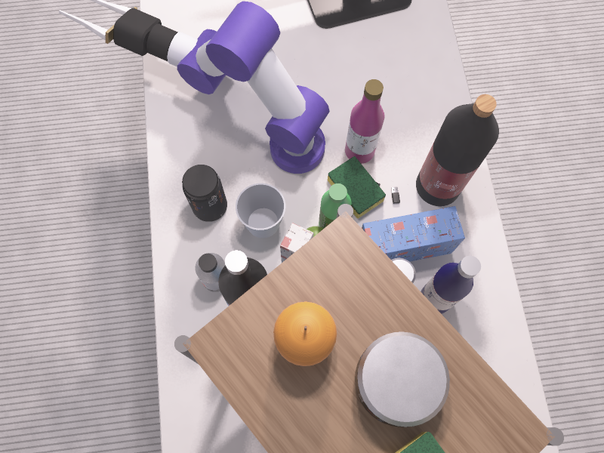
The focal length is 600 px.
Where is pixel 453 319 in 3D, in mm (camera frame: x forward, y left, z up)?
(1080, -274, -169)

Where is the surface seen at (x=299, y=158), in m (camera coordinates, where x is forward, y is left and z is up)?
(1.142, 0.005, 0.131)

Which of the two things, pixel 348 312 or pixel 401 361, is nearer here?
pixel 401 361

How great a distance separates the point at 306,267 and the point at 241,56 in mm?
418

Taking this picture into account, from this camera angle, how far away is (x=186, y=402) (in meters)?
1.030

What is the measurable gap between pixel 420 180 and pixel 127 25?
62.0 centimetres

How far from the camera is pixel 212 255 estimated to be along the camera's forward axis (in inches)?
39.28

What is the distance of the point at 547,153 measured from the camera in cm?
189.6

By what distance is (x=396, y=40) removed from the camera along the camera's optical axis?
127.1 centimetres

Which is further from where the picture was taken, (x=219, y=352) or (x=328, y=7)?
(x=328, y=7)

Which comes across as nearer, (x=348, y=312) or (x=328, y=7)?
(x=348, y=312)

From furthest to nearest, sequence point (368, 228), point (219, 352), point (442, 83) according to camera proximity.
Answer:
point (442, 83)
point (368, 228)
point (219, 352)

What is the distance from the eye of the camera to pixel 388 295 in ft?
1.983

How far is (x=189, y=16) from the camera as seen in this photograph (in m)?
1.287

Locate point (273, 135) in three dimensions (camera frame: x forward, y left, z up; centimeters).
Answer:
(107.2, 5.1, 16.4)

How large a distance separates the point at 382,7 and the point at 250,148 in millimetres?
433

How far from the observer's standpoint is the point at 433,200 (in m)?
1.130

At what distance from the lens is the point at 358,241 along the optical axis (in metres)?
0.622

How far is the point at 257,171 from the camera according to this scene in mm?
1171

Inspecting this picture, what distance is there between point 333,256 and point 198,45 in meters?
0.660

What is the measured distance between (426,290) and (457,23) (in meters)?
1.336

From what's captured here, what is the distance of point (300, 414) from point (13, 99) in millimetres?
1768

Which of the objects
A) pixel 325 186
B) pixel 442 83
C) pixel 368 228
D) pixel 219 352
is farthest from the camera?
pixel 442 83
